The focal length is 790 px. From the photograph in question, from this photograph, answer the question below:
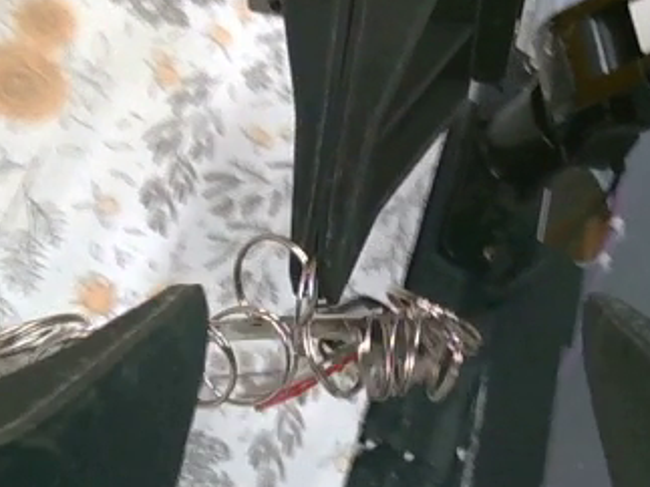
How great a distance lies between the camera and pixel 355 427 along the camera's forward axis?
1.394 ft

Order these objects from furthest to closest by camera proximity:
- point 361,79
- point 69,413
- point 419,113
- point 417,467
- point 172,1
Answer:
point 172,1 > point 417,467 > point 419,113 > point 361,79 > point 69,413

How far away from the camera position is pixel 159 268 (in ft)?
1.340

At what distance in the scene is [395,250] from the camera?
1.570 feet

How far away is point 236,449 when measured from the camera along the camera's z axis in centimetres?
39.3

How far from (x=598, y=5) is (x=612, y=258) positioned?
207 millimetres

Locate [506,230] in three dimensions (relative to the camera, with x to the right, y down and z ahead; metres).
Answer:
(0.121, -0.009, 0.517)

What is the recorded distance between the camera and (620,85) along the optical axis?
1.356 ft

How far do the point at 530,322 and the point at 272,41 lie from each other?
0.801 ft

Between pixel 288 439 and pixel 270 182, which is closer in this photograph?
pixel 288 439

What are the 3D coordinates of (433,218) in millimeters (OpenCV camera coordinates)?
(70, -16, 501)

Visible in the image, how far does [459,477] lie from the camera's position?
442 millimetres

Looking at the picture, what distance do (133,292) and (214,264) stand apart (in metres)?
0.045

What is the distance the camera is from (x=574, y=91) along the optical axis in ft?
1.418

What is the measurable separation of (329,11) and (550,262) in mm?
402

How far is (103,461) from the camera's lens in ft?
0.339

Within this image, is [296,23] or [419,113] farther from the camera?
[419,113]

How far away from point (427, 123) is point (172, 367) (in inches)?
4.29

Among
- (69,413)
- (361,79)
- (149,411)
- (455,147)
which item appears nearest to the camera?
(69,413)

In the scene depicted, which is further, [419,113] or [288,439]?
[288,439]

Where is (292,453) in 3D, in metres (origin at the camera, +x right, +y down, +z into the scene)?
(-0.015, 0.105, 0.405)

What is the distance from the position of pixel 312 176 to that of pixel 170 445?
70 millimetres

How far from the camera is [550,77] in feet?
1.473
